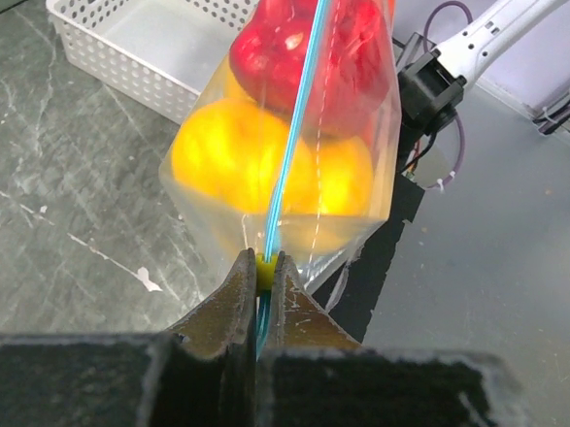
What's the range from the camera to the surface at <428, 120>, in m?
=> about 0.514 meters
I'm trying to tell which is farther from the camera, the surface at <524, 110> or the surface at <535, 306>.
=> the surface at <524, 110>
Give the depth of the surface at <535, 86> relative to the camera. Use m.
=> about 0.767 meters
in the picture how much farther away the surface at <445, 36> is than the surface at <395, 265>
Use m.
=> about 0.239 meters
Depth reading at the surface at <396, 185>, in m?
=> about 0.595 meters
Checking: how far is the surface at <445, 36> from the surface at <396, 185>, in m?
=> about 0.373 meters
